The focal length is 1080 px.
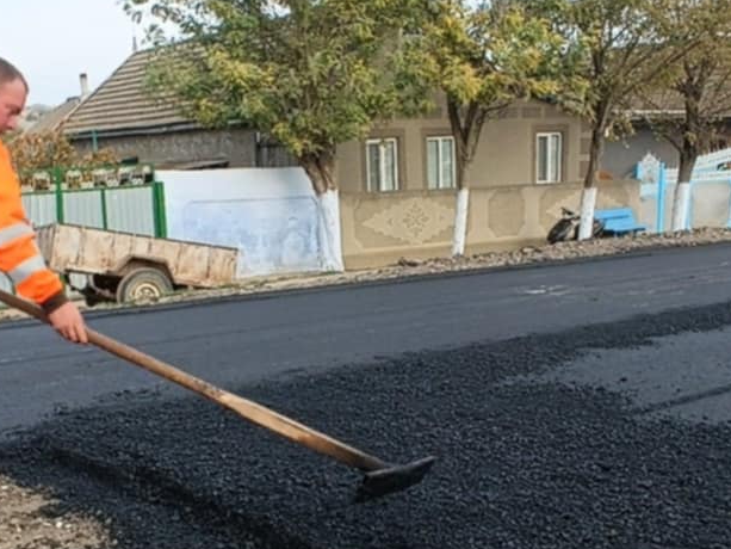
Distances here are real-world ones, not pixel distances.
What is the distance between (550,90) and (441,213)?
300cm

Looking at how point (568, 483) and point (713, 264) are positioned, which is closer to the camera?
point (568, 483)

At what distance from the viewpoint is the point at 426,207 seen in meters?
17.5

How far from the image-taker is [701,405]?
15.8ft

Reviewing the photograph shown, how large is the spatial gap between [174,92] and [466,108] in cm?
474

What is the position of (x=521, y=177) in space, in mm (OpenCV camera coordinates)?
(2997, -1836, 21305)

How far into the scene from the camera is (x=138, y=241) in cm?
1188

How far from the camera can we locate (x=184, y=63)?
571 inches

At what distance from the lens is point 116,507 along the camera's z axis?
3511 mm

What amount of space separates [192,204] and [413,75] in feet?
11.2

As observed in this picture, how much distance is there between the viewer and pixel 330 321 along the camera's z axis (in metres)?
8.12

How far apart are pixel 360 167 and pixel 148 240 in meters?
7.10

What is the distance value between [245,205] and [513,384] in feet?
34.0

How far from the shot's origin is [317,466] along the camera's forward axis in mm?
3781

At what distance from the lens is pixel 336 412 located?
15.3 ft

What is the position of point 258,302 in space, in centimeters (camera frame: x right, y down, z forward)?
(-101, 27, 995)

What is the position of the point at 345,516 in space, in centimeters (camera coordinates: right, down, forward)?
(-7, 75, 326)

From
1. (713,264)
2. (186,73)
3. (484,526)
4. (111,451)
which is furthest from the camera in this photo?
(186,73)

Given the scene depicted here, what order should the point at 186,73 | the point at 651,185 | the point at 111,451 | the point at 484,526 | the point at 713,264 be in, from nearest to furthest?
the point at 484,526
the point at 111,451
the point at 713,264
the point at 186,73
the point at 651,185

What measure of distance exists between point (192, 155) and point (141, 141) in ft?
5.22

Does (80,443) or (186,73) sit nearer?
(80,443)

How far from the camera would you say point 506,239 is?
1892 centimetres

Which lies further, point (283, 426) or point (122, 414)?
point (122, 414)
